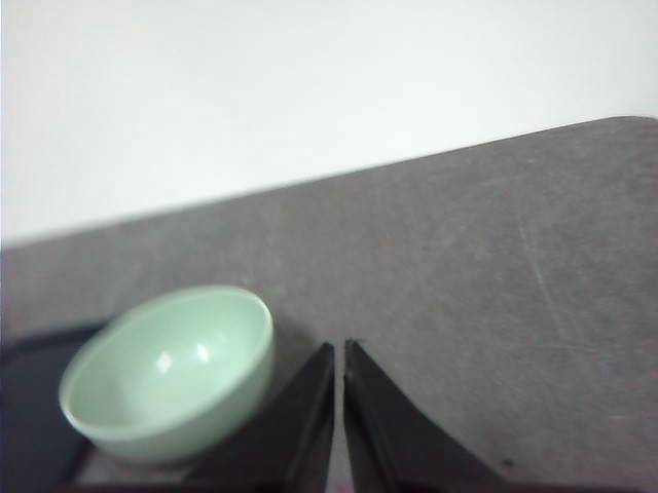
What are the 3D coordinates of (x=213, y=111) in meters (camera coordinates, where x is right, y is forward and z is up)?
(-0.181, 0.677, 0.194)

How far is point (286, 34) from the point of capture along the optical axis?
633 millimetres

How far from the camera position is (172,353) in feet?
1.23

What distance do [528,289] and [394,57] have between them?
412mm

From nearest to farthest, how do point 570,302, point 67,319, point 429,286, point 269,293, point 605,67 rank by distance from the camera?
point 570,302
point 429,286
point 269,293
point 67,319
point 605,67

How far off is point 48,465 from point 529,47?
0.71 m

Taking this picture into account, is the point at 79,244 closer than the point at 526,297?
No

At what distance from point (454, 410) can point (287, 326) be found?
0.550 ft

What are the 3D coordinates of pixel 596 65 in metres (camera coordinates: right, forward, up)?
(0.365, 0.659, 0.254)

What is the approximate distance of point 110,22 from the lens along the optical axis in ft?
2.03

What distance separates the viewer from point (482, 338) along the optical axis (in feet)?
1.10

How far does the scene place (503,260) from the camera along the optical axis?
41.9 cm

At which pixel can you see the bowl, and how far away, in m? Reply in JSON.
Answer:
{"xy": [170, 373], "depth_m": 0.375}

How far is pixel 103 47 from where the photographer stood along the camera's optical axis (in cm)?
63.4

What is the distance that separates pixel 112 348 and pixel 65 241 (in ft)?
1.49

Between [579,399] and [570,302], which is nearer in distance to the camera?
[579,399]

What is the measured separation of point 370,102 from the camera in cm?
67.7

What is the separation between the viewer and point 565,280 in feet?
1.23
